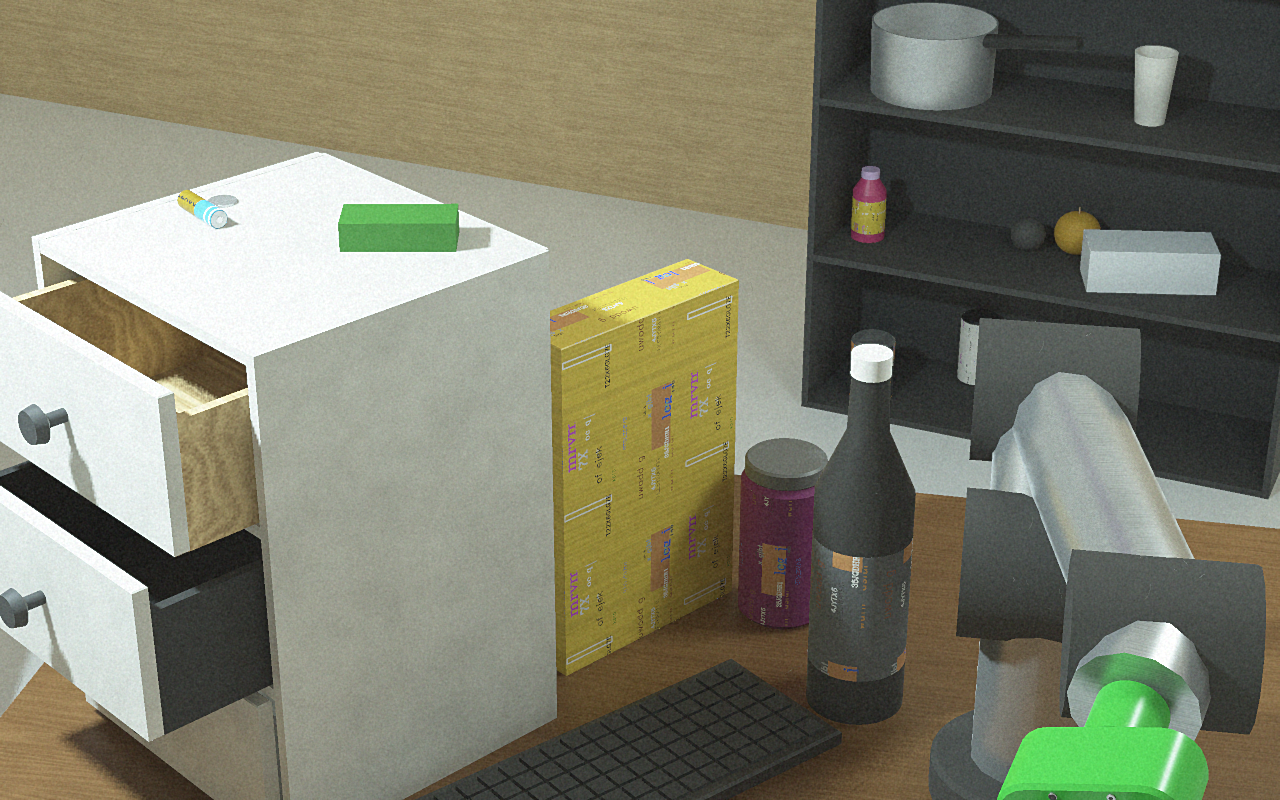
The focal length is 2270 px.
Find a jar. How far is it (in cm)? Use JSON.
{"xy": [777, 531], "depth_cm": 183.1}
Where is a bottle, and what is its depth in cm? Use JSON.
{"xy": [861, 559], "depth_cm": 169.1}
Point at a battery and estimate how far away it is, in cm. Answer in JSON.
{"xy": [202, 209], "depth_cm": 162.6}
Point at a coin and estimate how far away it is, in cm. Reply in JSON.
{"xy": [223, 200], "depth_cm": 166.8}
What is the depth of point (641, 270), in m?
4.39
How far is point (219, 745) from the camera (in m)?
1.62
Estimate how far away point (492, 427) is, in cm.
160.8
